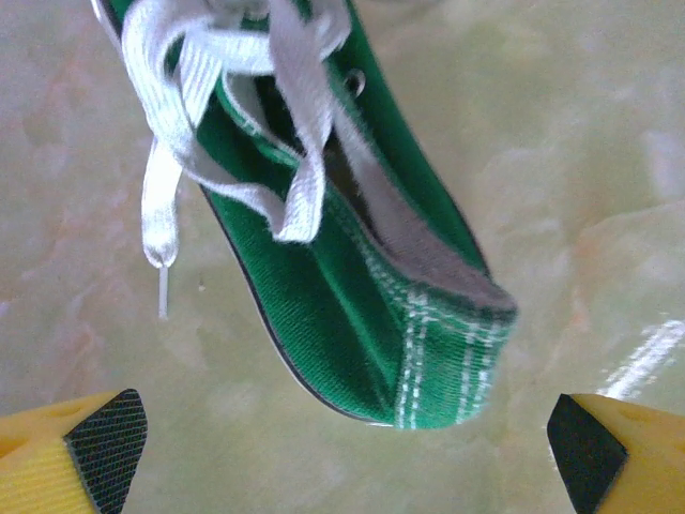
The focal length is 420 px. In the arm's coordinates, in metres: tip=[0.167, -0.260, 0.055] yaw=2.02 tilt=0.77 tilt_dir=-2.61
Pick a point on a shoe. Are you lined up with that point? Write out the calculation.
Shoe: pixel (353, 311)
Where the gripper would land if lowered straight down: (349, 387)
Gap right in the image ≈ 0.002 m
Gap up in the image ≈ 0.017 m
Image right, in the arm's axes = (cos(yaw), sin(yaw)) = (cos(2.02), sin(2.02)) = (-0.434, 0.901)
Image up, in the arm's axes = (-sin(yaw), cos(yaw)) = (-0.901, -0.434)
Move = gap right * image right + gap up * image up = 0.002 * (-0.434, 0.901) + 0.017 * (-0.901, -0.434) = (-0.016, -0.006) m
Target = tip + move = (0.167, -0.260) + (-0.016, -0.006) = (0.151, -0.266) m
Distance to move = sqrt((-0.016)^2 + (-0.006)^2) = 0.017 m
Lined up (within 0.02 m)? 0.017 < 0.02, so yes
